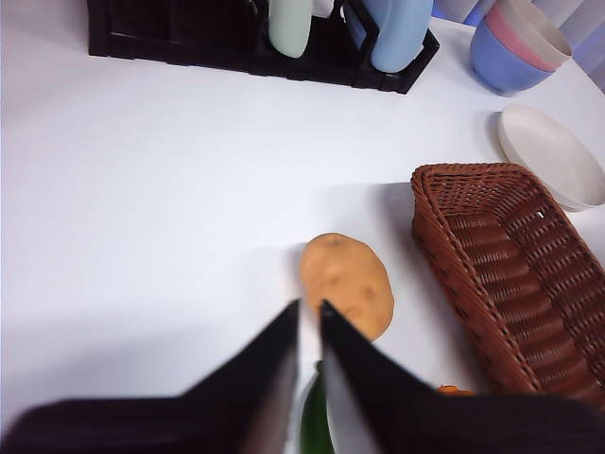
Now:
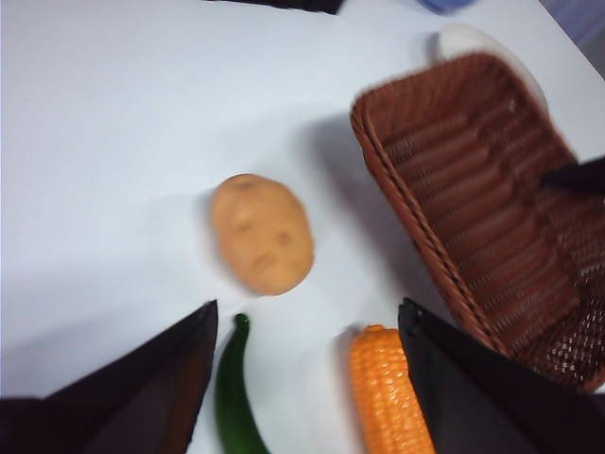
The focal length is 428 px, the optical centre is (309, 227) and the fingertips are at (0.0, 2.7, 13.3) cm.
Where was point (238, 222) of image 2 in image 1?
[329, 276]
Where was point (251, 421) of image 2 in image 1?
out of view
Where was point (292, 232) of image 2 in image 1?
[376, 288]
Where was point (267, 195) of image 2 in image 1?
[354, 253]
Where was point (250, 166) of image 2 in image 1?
[334, 226]
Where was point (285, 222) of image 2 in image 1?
[370, 279]
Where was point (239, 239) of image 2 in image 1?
[329, 291]
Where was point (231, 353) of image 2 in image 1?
[315, 395]
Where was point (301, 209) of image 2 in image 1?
[383, 268]
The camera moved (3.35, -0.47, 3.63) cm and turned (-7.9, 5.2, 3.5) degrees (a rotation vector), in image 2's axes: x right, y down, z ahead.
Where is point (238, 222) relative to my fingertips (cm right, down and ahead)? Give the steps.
Same point in image 1: (329, 276)
Lens distortion: small
Without the rotation = (329, 276) rotated by (7.9, -5.2, -3.5) degrees = (291, 217)
Parallax in x = 291 - 238 = 53 px
Pixels from centre = 291 - 309 = -18 px
Depth = (focal length × move right - pixels from centre × move ahead) / parallax = (428 × 3.35 - (-18) × 3.63) / 53 = (1433.8 - (-65.34)) / 53 = 1499.14 / 53 = 28.3 cm
Right of the camera = (x - centre x) × depth / focal length = (238 - 309) × 28.3 / 428 = -4.7 cm
Down from the camera = (y - centre y) × depth / focal length = (222 - 227) × 28.3 / 428 = -0.3 cm
Offset = (right, down, depth) - fingertips = (-4.7, -0.3, 28.3) - (0.0, 2.7, 13.3) = (-4.7, -3.0, 15.0) cm
Between the fingers? no
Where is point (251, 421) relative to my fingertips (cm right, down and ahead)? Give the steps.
Same point in image 1: out of view, so can't triangulate
Estimated depth ≈ 25.3 cm
Right of the camera = (x - centre x) × depth / focal length = (251 - 309) × 25.3 / 428 = -3.4 cm
Down from the camera = (y - centre y) × depth / focal length = (421 - 227) × 25.3 / 428 = 11.5 cm
Offset = (right, down, depth) - fingertips = (-3.4, 11.5, 25.3) - (0.0, 2.7, 13.3) = (-3.4, 8.8, 12.0) cm
Between the fingers? no
